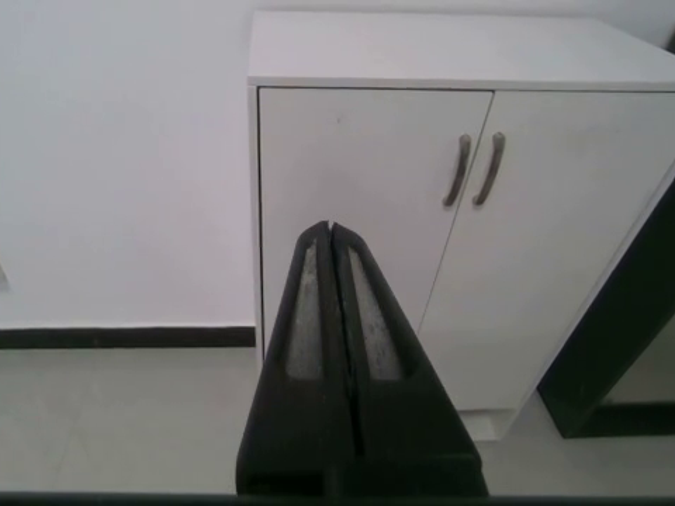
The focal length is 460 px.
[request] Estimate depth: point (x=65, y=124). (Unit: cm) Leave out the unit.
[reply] 74.7
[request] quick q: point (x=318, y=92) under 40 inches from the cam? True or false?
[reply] true
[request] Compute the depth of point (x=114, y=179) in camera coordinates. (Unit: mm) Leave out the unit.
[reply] 826
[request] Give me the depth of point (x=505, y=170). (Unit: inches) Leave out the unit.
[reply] 22.8
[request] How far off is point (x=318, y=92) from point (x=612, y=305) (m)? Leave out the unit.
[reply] 0.748
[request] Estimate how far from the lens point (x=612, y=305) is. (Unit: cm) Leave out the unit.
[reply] 92.2
